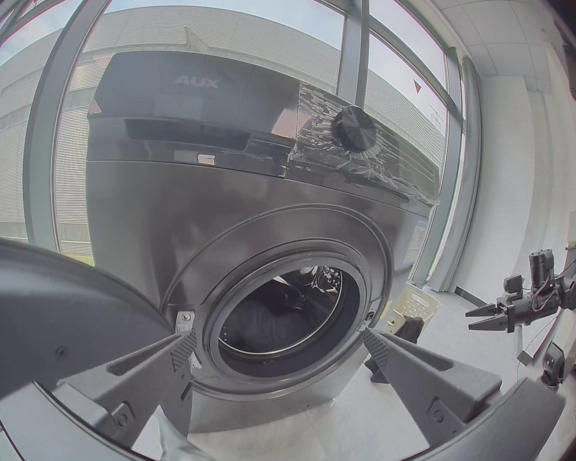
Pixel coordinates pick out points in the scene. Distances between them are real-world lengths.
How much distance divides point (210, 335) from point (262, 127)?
280mm

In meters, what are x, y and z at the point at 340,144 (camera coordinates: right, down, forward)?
(0.064, -0.105, 0.203)

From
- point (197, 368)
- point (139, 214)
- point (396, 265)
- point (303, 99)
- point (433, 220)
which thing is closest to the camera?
point (139, 214)

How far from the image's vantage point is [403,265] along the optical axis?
1.187 ft

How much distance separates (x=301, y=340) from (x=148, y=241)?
43.0cm

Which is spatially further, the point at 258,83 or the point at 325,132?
the point at 325,132

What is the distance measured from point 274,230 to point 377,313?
35.1 cm

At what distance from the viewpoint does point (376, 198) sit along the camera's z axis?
0.26 meters

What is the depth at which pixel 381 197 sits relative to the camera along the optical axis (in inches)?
10.41

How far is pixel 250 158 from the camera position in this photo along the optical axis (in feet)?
0.57

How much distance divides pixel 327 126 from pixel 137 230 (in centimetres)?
24.0

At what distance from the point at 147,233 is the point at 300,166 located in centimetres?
18.3

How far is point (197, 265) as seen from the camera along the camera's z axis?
19.0cm

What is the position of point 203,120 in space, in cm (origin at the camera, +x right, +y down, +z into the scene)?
(-7.6, -10.4, 14.0)

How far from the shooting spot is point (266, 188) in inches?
7.59

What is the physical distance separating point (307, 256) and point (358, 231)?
0.314 feet

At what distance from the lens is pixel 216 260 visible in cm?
19.9

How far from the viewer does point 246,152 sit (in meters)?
0.17

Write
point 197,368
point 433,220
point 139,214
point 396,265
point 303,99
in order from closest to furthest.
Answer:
point 139,214, point 303,99, point 197,368, point 396,265, point 433,220

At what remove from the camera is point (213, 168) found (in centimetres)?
16.4

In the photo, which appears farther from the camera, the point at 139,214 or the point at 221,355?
the point at 221,355

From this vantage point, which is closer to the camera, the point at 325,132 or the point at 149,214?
the point at 149,214

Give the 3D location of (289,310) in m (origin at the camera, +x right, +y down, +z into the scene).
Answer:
(0.007, 0.243, 0.513)
